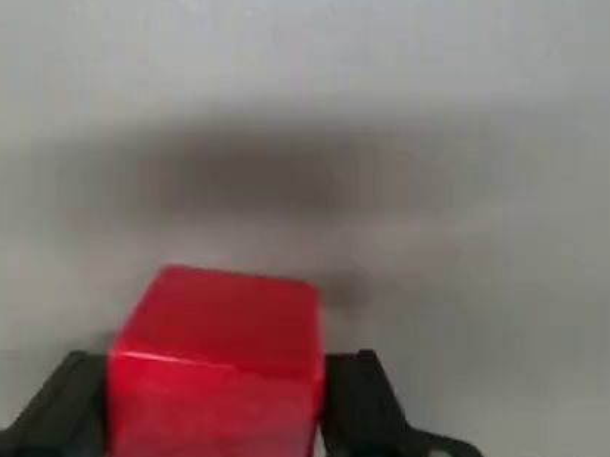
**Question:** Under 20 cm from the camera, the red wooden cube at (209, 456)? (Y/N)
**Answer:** Y

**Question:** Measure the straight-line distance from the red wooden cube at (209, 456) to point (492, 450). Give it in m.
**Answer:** 0.104 m

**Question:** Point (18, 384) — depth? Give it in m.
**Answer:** 0.180 m

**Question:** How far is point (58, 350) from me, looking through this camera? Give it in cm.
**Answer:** 17.7 cm

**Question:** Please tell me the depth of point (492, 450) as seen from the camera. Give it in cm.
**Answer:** 18.9 cm

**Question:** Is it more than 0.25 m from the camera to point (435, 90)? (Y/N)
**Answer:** N

